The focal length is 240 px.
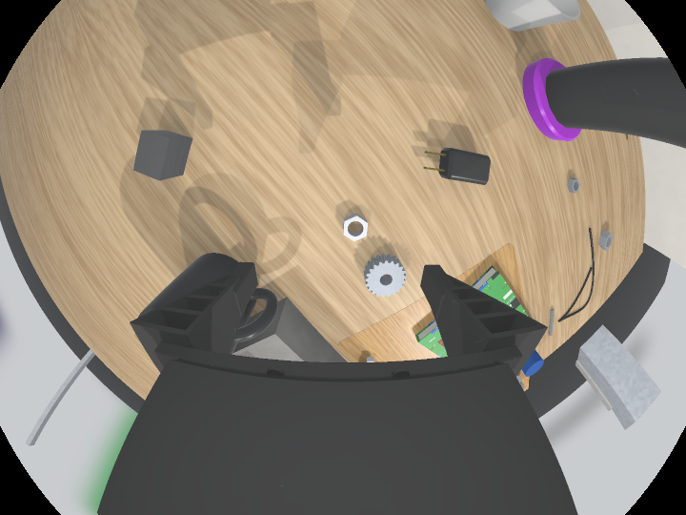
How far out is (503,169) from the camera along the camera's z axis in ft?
0.584

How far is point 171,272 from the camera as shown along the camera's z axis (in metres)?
0.219

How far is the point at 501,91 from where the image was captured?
0.479ft

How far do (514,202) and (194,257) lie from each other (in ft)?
1.079

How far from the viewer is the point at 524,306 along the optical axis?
0.810 feet

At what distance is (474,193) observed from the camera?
189 millimetres

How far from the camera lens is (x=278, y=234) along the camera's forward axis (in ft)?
0.668

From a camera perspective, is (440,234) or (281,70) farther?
(440,234)

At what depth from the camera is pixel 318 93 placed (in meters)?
0.155

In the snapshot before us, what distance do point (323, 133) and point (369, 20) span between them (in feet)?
0.372

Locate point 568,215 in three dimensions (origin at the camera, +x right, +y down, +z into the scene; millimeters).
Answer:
(275, -52, 194)

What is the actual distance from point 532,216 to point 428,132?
0.487ft

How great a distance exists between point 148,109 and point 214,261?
0.574 ft

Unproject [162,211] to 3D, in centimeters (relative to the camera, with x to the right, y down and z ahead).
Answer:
(-18.4, -4.7, 19.0)

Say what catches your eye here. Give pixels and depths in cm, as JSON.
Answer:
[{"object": "gear", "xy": [386, 281], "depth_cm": 21.4}, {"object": "nut", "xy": [356, 234], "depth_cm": 20.0}, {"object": "plug", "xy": [463, 166], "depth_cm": 15.8}, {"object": "cube", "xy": [162, 154], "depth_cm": 13.6}, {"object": "cylinder", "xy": [533, 364], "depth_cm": 24.2}]

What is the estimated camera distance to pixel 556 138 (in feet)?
0.490

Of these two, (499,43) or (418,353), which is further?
(418,353)
